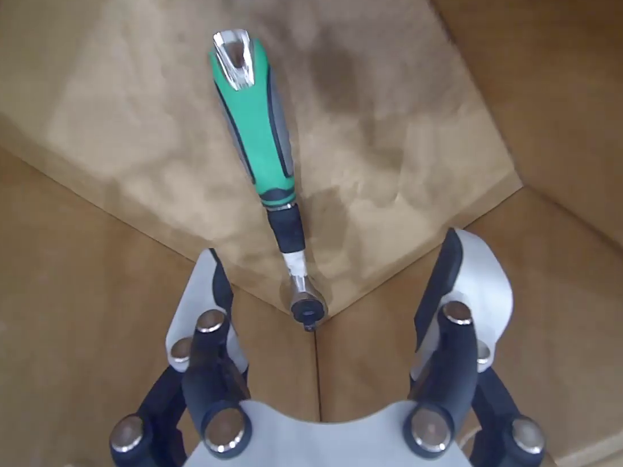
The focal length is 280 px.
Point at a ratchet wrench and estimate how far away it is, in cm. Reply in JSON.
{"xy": [257, 134], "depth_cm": 13.6}
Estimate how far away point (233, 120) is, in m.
0.13
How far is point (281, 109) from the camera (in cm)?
14.0
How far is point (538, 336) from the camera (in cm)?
13.5
